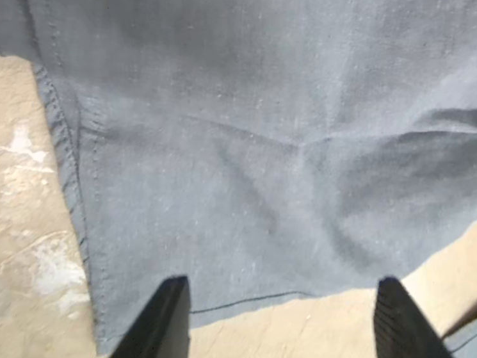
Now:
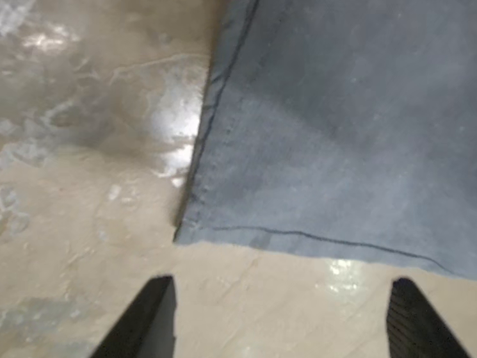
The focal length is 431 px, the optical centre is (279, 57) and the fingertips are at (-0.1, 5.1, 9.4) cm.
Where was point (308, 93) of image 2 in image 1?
[144, 226]
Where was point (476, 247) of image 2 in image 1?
[312, 278]
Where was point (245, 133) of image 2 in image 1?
[108, 268]
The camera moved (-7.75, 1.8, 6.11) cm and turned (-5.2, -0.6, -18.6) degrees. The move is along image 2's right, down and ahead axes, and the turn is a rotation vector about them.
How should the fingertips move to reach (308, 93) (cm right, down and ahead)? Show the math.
In image 1: (144, 226)
Lens distortion: small
With the camera's turn undone = (144, 226) rotated by (5.2, 0.6, 18.6) degrees = (113, 133)
Disparity in x = 113 - 308 = -195 px
Pixels from centre = 113 - 279 = -166 px
Depth = (focal length · move right - pixels from centre · move ahead) / disparity = (431 · (-7.75) - (-166) · 6.11) / (-195) = (-3340.25 - (-1014.26)) / (-195) = -2325.99 / (-195) = 11.9 cm
Right of the camera = (x - centre x) · depth / focal length = (308 - 279) · 11.9 / 431 = 0.8 cm
Down from the camera = (y - centre y) · depth / focal length = (93 - 57) · 11.9 / 431 = 1.0 cm
From the fingertips = (right, down, depth) - fingertips = (0.8, 1.0, 11.9) - (-0.1, 5.1, 9.4) = (0.9, -4.1, 2.5) cm
Would closing now pinch that exact spot? no
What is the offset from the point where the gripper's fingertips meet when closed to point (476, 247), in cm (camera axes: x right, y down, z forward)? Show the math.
In image 1: (312, 278)
Lens distortion: small
With the camera's turn undone = (312, 278) rotated by (5.2, 0.6, 18.6) degrees = (252, 231)
Disparity in x = 252 - 476 = -224 px
Pixels from centre = 252 - 279 = -27 px
Depth = (focal length · move right - pixels from centre · move ahead) / disparity = (431 · (-7.75) - (-27) · 6.11) / (-224) = (-3340.25 - (-164.97)) / (-224) = -3175.28 / (-224) = 14.2 cm
Right of the camera ≈ 6.5 cm
Down from the camera ≈ 5.9 cm
From the fingertips = (right, down, depth) - fingertips = (6.5, 5.9, 14.2) - (-0.1, 5.1, 9.4) = (6.6, 0.8, 4.8) cm
Would closing now pinch that exact spot? no
